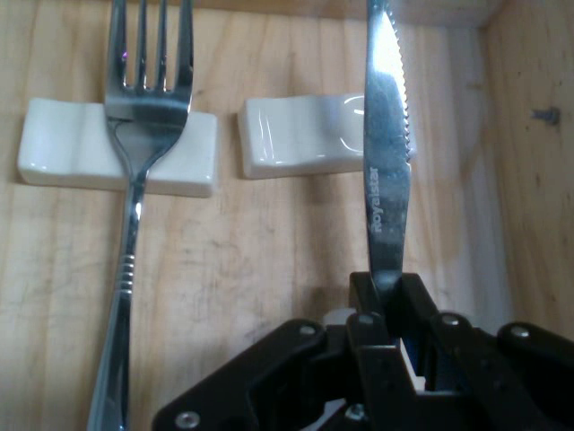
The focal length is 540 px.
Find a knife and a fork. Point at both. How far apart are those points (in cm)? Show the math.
Knife: at (386, 180), depth: about 17.9 cm
Fork: at (139, 180), depth: about 21.4 cm
Difference across the image: about 9.1 cm
Depth difference = 21.4 - 17.9 = 3.5 cm
Distance = sqrt(difference across the image^2 + depth difference^2) = sqrt(9.1^2 + 3.5^2) = 9.7 cm
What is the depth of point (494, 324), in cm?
23.7
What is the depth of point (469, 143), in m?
0.26
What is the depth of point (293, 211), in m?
0.24
